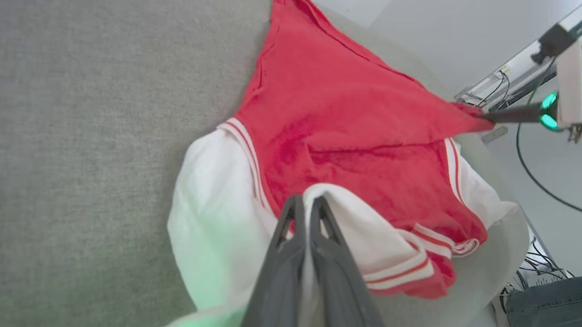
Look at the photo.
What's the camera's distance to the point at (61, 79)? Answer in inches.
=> 5.9 inches or so.
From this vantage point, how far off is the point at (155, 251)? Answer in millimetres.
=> Depth: 140 millimetres.
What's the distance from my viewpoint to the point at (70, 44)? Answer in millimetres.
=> About 162 millimetres.
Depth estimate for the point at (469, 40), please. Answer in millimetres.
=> The depth is 1006 millimetres.
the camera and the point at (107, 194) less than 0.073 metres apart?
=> no
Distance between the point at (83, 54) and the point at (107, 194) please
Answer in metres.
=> I'd say 0.087 metres.
